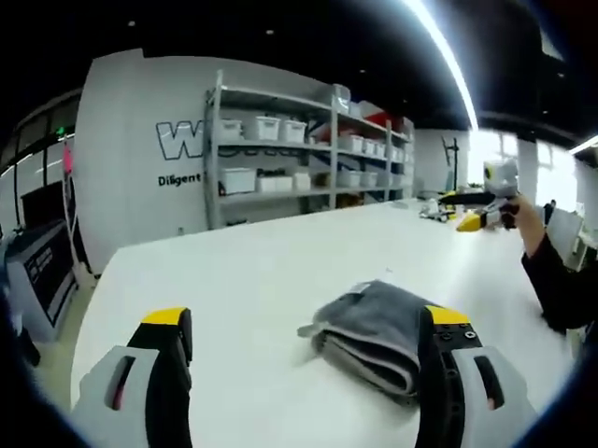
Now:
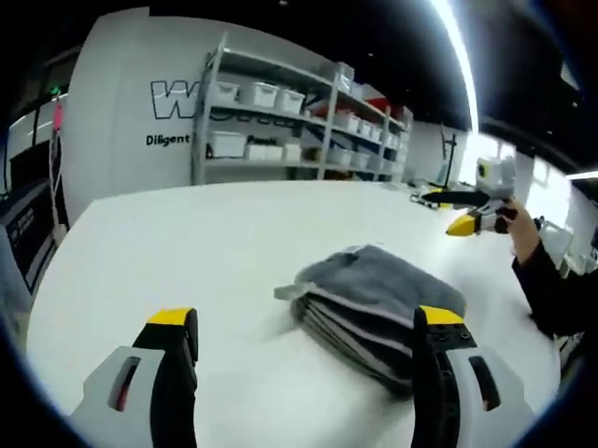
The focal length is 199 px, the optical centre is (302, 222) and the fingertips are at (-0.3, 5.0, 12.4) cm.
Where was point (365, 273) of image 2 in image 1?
[370, 308]
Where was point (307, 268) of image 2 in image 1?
[323, 308]
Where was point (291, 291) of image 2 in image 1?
[311, 330]
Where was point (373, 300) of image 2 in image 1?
[374, 331]
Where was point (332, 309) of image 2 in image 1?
[343, 341]
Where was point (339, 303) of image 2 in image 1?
[349, 337]
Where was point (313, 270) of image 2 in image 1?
[327, 309]
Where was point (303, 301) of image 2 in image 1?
[321, 337]
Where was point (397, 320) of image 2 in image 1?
[392, 346]
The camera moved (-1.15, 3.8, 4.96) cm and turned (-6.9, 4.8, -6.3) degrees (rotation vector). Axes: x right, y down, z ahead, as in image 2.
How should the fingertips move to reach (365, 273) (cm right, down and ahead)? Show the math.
Same point in image 1: (370, 308)
Lens distortion: too large to triangulate
Depth by eye ≈ 21.4 cm
Right of the camera ≈ 7.3 cm
Down from the camera ≈ 5.9 cm
From the fingertips = (right, down, depth) - fingertips = (7.3, 5.9, 21.4) - (-0.3, 5.0, 12.4) = (7.6, 0.9, 9.0) cm
Between the fingers? no
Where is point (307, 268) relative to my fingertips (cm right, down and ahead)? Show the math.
Same point in image 1: (323, 308)
Lens distortion: too large to triangulate
Depth by eye ≈ 24.4 cm
Right of the camera = (x - centre x) * depth / focal length = (307 - 302) * 24.4 / 199 = 0.6 cm
Down from the camera = (y - centre y) * depth / focal length = (268 - 222) * 24.4 / 199 = 5.6 cm
From the fingertips = (right, down, depth) - fingertips = (0.6, 5.6, 24.4) - (-0.3, 5.0, 12.4) = (0.9, 0.6, 12.0) cm
Between the fingers? no
